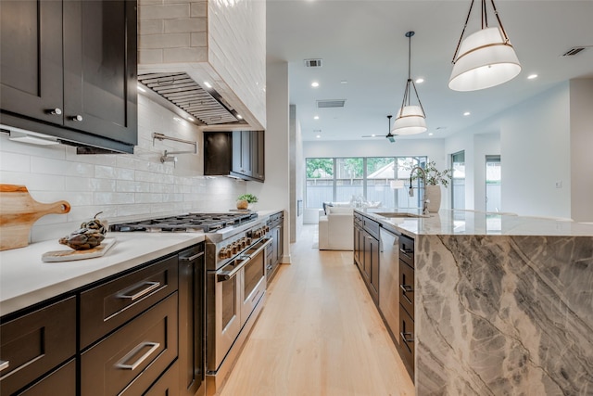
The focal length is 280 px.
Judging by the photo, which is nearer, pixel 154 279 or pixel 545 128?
pixel 154 279

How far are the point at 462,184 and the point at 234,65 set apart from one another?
9794 mm

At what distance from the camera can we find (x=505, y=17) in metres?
3.33

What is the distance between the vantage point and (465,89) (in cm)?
245

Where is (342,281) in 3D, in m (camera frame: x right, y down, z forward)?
(0.59, 1.07, 3.63)

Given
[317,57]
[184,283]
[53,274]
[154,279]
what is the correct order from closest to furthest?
[53,274] < [154,279] < [184,283] < [317,57]

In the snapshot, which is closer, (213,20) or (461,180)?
(213,20)

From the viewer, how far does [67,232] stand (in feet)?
4.57

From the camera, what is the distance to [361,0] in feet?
9.98

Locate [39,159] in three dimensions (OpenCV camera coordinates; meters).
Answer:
(-1.17, -0.17, 1.28)

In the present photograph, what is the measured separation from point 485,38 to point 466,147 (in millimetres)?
8071

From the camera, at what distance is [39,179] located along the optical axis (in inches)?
50.4

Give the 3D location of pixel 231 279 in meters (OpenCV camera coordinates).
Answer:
(-0.41, 0.51, 1.77)

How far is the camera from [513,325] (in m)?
1.45

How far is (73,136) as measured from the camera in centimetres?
106

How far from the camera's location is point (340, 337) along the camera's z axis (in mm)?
2225

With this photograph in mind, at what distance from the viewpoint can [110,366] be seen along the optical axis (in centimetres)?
87

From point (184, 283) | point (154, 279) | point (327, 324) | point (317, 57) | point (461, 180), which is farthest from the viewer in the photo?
point (461, 180)

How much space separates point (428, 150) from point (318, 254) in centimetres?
729

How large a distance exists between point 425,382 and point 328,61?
4313 mm

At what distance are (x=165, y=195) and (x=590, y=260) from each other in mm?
2701

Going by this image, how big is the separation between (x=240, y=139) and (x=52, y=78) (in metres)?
2.45

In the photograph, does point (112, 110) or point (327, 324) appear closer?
point (112, 110)
